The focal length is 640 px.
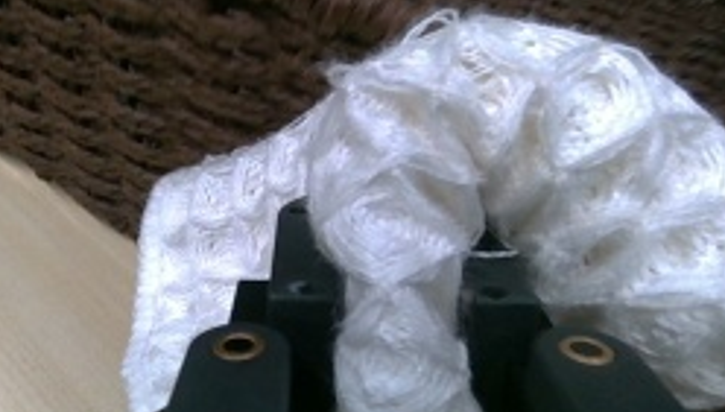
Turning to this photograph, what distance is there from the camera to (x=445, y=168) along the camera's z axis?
8.2 centimetres

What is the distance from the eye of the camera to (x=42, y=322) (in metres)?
0.19

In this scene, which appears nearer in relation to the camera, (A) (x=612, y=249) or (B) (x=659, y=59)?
(A) (x=612, y=249)

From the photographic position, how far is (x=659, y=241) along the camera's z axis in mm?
81

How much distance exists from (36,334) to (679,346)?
17.5 cm

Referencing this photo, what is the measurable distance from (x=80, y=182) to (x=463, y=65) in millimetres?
155

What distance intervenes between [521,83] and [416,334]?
3.4 centimetres

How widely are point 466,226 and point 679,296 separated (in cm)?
2.7

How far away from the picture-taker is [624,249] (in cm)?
8.3

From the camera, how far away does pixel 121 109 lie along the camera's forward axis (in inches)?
6.16

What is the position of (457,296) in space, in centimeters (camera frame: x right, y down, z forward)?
(1.2, 1.2, 8.3)

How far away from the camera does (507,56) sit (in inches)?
3.21

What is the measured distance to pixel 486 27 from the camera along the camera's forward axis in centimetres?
8.2

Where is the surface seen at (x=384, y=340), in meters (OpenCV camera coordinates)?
(0.002, 0.016, 0.076)

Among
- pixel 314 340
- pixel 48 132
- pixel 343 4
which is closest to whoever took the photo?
pixel 314 340

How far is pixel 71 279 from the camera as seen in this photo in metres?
0.20

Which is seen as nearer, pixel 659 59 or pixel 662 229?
pixel 662 229
